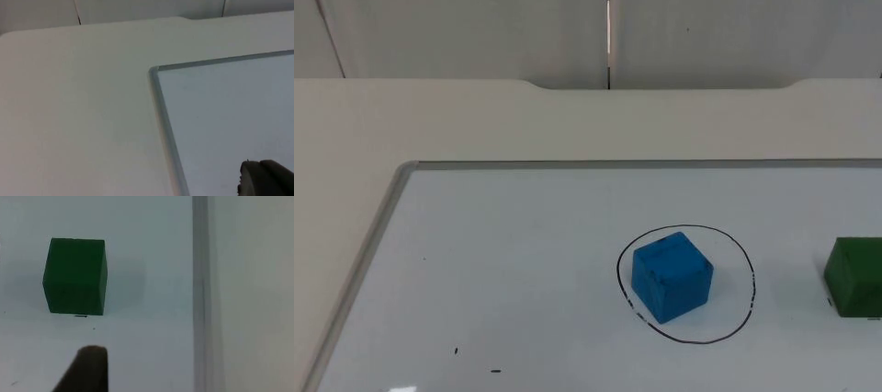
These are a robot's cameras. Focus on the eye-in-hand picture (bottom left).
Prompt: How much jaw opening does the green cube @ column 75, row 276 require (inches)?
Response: 2

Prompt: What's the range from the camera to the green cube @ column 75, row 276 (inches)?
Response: 16

